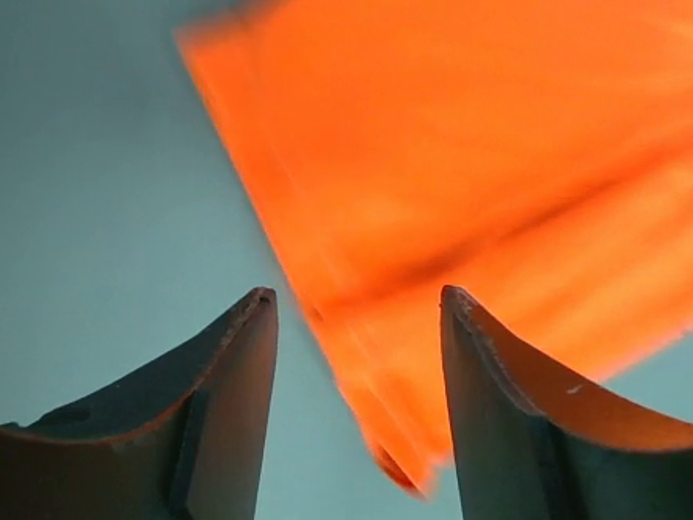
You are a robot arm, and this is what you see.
**Question:** Estimate the real-world distance between the spot at (162, 278) and the spot at (663, 151).
**Answer:** approx. 19.5 cm

**Question:** Estimate the real-world distance between the spot at (44, 179) and the spot at (447, 431).
**Answer:** approx. 19.6 cm

**Question:** Estimate the real-world distance between the spot at (223, 204) and the spot at (565, 339).
**Answer:** approx. 16.6 cm

**Question:** Please report the distance between the lens and the spot at (44, 179).
**Answer:** approx. 17.2 cm

**Question:** Which has the lower depth value, the spot at (464, 445) or the spot at (565, 339)?
**Answer:** the spot at (464, 445)

**Question:** please estimate depth for the spot at (447, 431)
**Answer:** approx. 27.9 cm

